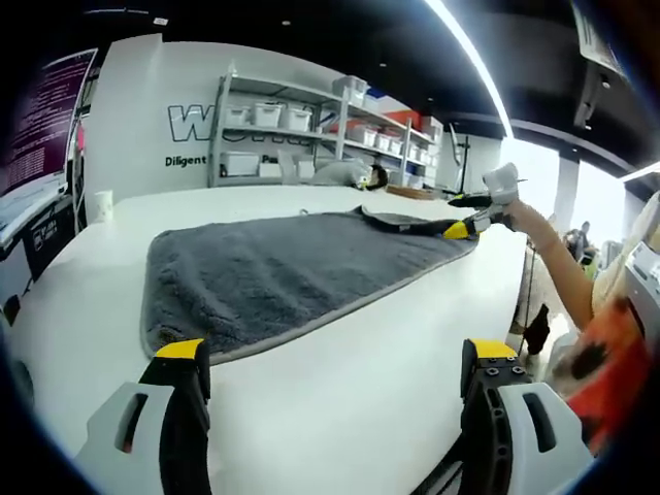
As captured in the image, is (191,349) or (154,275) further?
(154,275)

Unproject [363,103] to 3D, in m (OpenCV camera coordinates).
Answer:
(0.427, -2.084, 2.667)

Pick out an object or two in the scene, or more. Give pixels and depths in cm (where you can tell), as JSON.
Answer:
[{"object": "white cup", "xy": [103, 204]}, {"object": "grey fluffy towel", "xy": [278, 273], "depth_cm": 24.9}, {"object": "white table", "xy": [350, 402], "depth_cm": 11.6}]

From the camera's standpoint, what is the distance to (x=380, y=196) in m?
1.193

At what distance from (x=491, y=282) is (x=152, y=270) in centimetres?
51.0

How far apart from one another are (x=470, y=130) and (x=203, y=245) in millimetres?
6471

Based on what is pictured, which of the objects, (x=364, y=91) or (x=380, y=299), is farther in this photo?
(x=364, y=91)

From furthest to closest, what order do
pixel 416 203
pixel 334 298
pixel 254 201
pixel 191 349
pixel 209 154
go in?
pixel 209 154, pixel 416 203, pixel 254 201, pixel 334 298, pixel 191 349

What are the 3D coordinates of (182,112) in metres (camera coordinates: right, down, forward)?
(-1.767, -1.560, 1.716)

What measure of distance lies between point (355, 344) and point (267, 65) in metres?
3.310

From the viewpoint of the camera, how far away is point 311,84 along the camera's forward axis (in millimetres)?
2600

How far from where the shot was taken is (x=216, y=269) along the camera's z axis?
23.4 centimetres

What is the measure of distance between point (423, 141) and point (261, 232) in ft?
15.997

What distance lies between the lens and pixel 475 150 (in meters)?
4.609

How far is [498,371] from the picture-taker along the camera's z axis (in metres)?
0.061

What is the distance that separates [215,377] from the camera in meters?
0.115

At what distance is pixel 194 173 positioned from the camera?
2128mm

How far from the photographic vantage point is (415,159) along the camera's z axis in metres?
3.770
